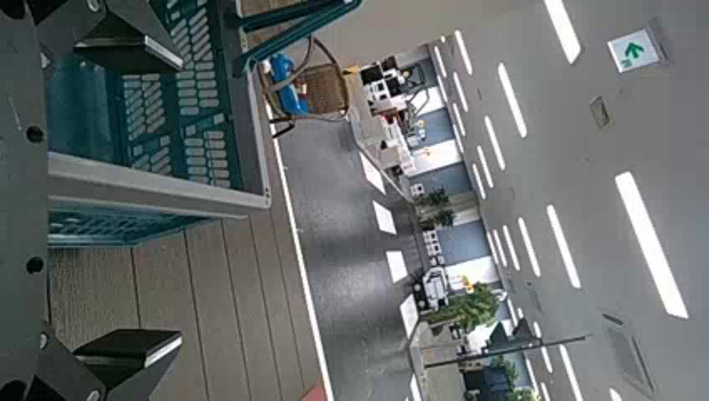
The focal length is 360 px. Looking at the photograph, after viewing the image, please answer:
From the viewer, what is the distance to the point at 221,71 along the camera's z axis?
1.100 feet

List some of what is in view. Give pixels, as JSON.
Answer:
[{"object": "dark planks", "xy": [184, 309]}]

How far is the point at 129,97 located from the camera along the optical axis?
1.272 ft

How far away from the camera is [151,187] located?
18.6 cm

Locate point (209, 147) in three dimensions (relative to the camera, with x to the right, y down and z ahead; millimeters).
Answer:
(-135, -51, 335)

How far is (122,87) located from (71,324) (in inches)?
9.74

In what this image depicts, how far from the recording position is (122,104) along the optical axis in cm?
39.3

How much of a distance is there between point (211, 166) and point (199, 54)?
112 mm

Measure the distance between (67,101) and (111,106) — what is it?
1.62 inches

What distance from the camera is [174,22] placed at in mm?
373

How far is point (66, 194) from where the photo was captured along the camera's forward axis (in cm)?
15.4

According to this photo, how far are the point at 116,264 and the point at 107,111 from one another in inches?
6.65

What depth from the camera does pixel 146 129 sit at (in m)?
0.373

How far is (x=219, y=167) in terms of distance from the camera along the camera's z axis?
1.098ft

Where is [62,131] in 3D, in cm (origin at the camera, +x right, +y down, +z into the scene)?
(-27.9, -6.9, 34.2)
